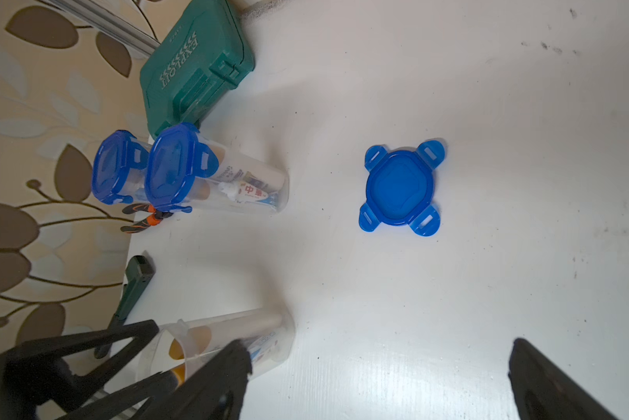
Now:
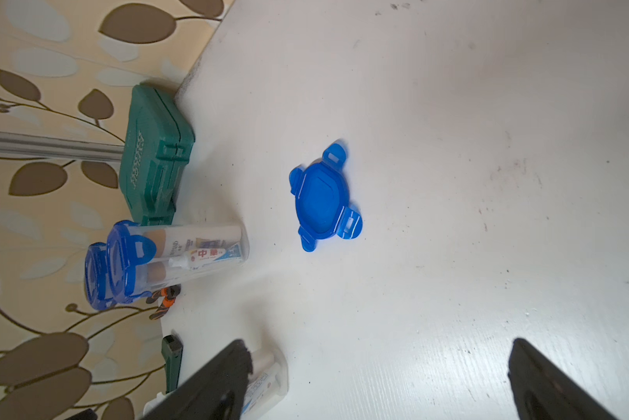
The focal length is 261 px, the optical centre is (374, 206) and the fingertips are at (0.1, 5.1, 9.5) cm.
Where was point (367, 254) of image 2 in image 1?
[434, 256]
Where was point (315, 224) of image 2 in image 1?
[384, 207]
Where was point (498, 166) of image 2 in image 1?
[605, 227]
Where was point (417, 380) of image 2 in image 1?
[452, 390]
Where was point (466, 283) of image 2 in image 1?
[537, 318]
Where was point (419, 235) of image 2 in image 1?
[500, 257]
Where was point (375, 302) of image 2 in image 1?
[428, 303]
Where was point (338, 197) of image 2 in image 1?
[423, 192]
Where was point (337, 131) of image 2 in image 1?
[437, 130]
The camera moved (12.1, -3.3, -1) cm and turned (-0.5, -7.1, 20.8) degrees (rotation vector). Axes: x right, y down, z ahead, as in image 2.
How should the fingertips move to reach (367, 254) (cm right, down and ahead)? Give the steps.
Same point in image 1: (434, 256)
Lens distortion: small
Corrected for the turn = (434, 256) rotated by (0.5, 7.1, -20.8) degrees = (483, 224)
Shift in x = 483 − 367 = 116 px
Pixels from centre = 483 − 374 = 109 px
Depth = (focal length × move right − pixels from centre × move ahead) / shift = (261 × 12.1 − 109 × (-1)) / 116 = (3158.1 − (-109)) / 116 = 3267.1 / 116 = 28.2 cm
Right of the camera ≈ -0.7 cm
Down from the camera ≈ 4.8 cm
Offset = (right, down, depth) − fingertips = (-0.7, 4.8, 28.2) − (0.1, 5.1, 9.5) = (-0.8, -0.3, 18.7) cm
Would the fingertips close on that exact spot? no
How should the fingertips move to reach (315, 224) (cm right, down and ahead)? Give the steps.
Same point in image 1: (384, 207)
Lens distortion: small
Corrected for the turn = (384, 207) rotated by (0.5, 7.1, -20.8) degrees = (415, 195)
Shift in x = 415 − 315 = 100 px
Pixels from centre = 415 − 374 = 41 px
Depth = (focal length × move right − pixels from centre × move ahead) / shift = (261 × 12.1 − 41 × (-1)) / 100 = (3158.1 − (-41)) / 100 = 3199.1 / 100 = 32.0 cm
Right of the camera ≈ -7.2 cm
Down from the camera ≈ 2.0 cm
Offset = (right, down, depth) − fingertips = (-7.2, 2.0, 32.0) − (0.1, 5.1, 9.5) = (-7.3, -3.1, 22.5) cm
Would the fingertips close on that exact spot? no
